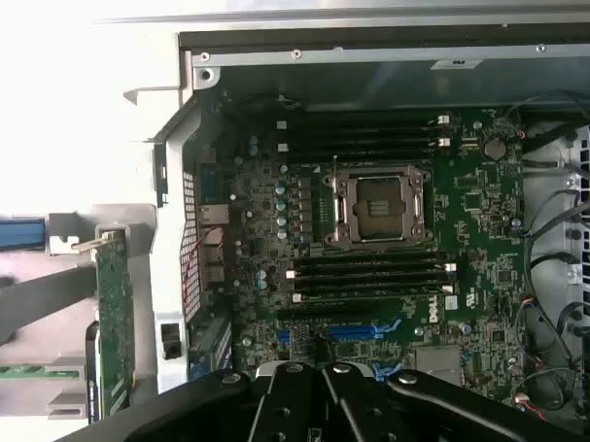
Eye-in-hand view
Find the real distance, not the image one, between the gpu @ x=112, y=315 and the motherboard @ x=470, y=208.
Around 33.4 centimeters
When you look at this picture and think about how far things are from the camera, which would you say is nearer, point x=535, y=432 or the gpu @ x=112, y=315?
Point x=535, y=432
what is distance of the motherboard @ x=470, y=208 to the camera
Around 36.5 centimeters
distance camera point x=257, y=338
Around 36.2 centimeters
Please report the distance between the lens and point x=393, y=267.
Around 36.0 centimeters
